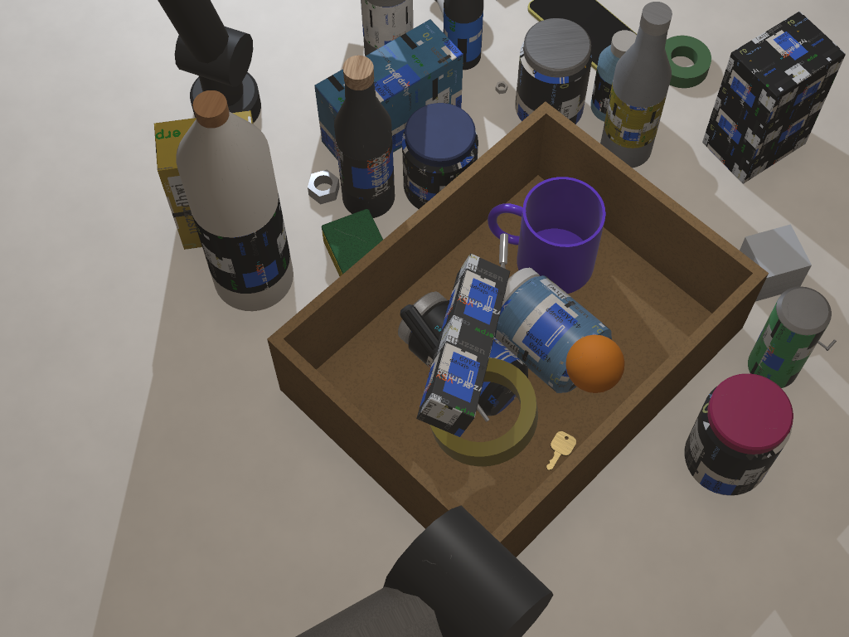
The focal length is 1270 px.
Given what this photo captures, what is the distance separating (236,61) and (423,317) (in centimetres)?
36.0

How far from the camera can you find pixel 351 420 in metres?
1.20

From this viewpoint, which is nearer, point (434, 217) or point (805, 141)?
point (434, 217)

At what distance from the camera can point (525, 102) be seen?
1.45 m

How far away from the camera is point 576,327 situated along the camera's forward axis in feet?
4.17

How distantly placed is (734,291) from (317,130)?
518 mm

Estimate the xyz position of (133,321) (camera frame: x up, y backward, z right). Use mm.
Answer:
(-3, -1375, -316)

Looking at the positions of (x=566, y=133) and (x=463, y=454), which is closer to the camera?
(x=463, y=454)

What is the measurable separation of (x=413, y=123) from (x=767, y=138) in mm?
387

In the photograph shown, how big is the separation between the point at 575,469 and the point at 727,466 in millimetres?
153

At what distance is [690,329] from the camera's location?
136.4 centimetres

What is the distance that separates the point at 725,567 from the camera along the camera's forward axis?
1247mm

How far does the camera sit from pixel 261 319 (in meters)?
1.38

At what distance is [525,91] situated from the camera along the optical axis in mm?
1437

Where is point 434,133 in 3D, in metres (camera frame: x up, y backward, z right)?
(0.197, -1.354, 0.010)

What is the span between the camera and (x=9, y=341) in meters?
1.36

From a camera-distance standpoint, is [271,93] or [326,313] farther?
[271,93]

